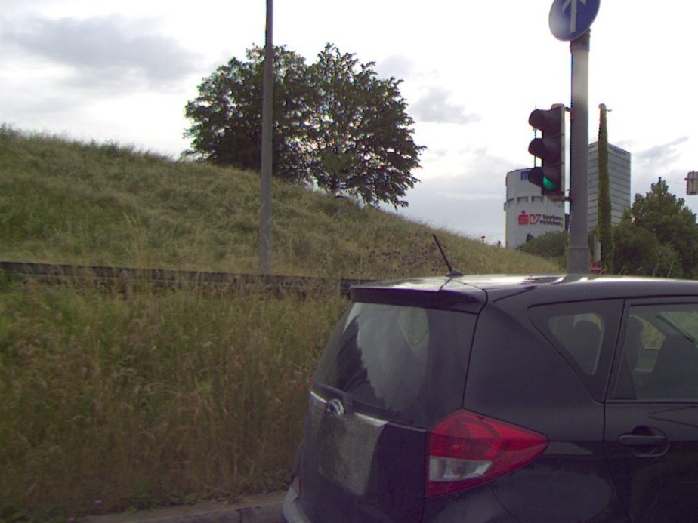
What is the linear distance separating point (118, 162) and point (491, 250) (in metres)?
18.6

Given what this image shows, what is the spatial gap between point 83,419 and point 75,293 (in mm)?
2001

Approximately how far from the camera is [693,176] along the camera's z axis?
1208 inches

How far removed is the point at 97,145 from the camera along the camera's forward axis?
1368 inches

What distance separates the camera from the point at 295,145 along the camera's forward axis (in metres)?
45.1

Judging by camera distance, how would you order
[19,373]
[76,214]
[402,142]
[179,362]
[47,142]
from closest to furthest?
1. [19,373]
2. [179,362]
3. [76,214]
4. [47,142]
5. [402,142]

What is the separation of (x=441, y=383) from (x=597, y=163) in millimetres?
40895

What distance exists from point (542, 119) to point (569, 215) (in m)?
0.93

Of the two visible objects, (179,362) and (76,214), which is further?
(76,214)

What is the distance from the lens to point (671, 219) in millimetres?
63749

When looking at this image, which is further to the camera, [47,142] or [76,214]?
[47,142]

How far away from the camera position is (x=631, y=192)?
2662 inches

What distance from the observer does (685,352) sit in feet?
9.73

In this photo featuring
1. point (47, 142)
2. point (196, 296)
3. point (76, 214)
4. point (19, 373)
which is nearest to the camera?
point (19, 373)

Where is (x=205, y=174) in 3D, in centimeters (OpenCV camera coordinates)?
(-647, -382, 3527)

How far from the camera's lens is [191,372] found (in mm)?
6362

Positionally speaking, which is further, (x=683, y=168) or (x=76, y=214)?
(x=683, y=168)

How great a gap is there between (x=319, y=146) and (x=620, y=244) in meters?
19.5

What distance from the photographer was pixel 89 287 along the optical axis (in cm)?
763

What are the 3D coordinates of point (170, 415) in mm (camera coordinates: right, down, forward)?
(-1168, 984, 5034)

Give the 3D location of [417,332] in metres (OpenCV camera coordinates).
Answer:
(0.23, 0.22, 2.39)

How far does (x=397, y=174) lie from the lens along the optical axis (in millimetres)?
44426

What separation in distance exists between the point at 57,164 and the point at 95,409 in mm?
27940
